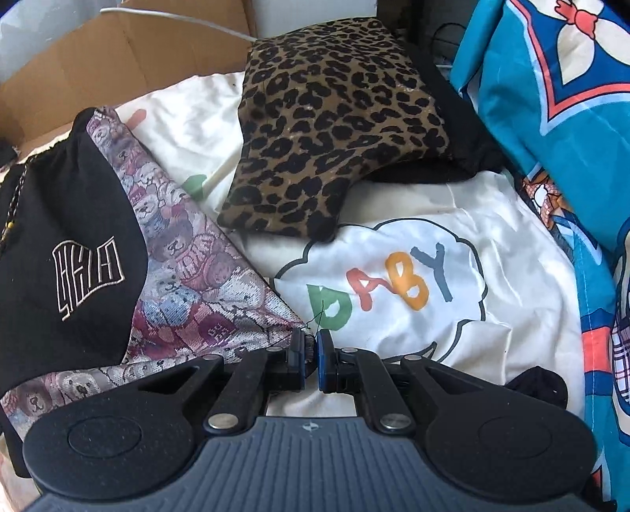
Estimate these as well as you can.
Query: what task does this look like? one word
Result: Laundry
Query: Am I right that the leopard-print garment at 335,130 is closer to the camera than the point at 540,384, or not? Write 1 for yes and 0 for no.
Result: 0
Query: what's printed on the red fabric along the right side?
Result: The fabric on the right is mainly blue, with a white flower-like shape with a red center near the top.
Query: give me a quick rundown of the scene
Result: A dark gripper reaches in from the bottom over a pile of mixed fabrics. There's a black piece with a bear-print section on the left, a folded leopard-print piece at the top, white fabric with colorful letters in the middle and a blue patterned piece on the right. Some brown cardboard shows at the upper left.
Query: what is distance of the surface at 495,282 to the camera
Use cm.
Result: About 21.3 cm.
